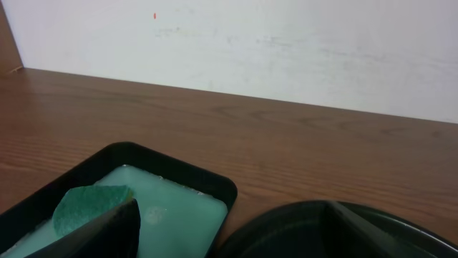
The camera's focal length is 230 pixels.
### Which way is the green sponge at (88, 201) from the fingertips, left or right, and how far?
0.150 m left.

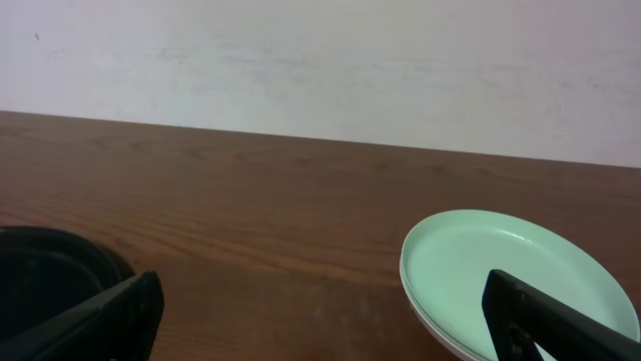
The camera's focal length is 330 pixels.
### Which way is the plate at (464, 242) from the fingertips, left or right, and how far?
0.159 m right.

